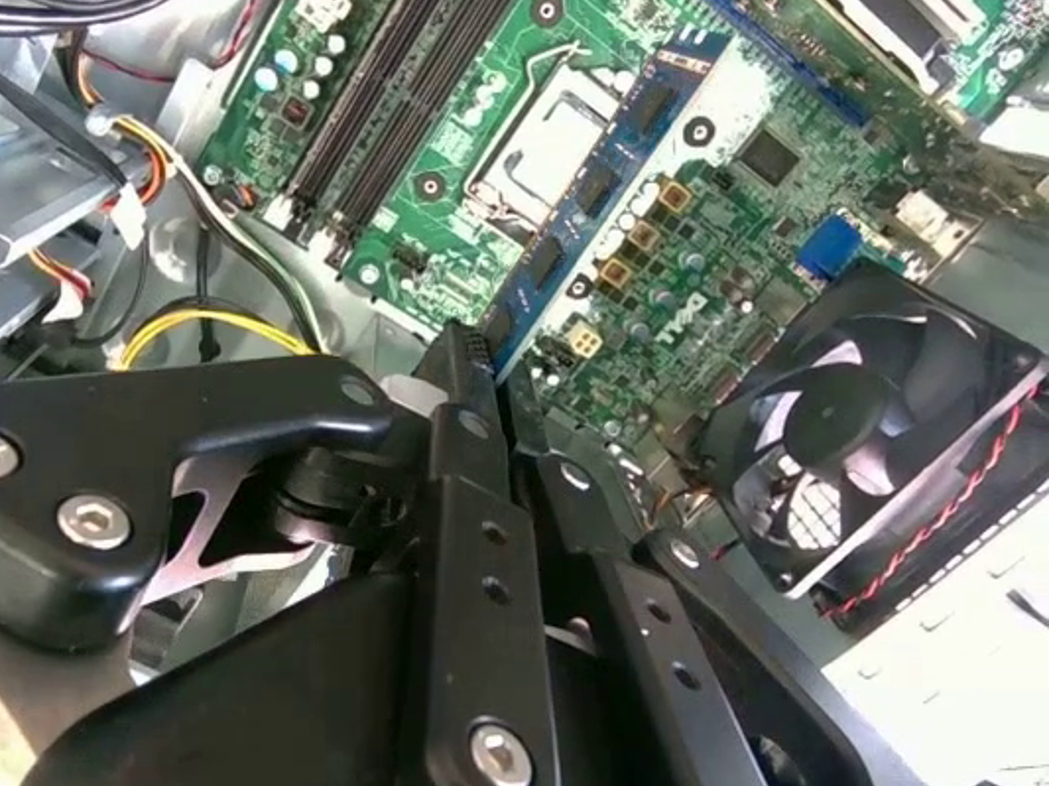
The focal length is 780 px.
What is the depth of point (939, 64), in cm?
22.5
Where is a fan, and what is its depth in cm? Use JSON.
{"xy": [837, 450], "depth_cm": 24.0}
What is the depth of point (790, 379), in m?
0.279
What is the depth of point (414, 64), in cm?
28.2
